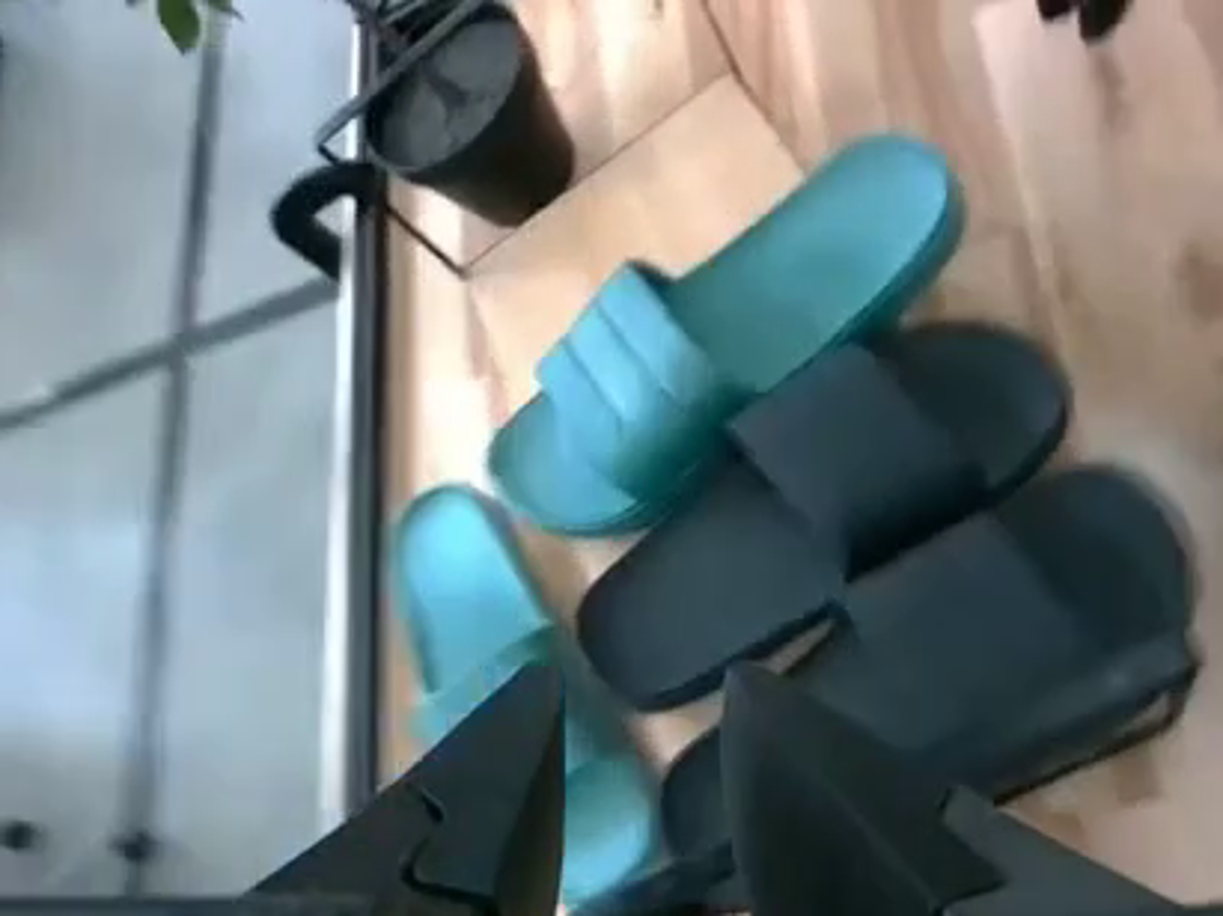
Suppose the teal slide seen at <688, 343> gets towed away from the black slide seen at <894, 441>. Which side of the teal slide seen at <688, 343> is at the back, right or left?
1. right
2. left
1.
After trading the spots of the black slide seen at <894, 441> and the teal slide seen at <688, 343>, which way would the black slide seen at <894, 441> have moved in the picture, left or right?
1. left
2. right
1.
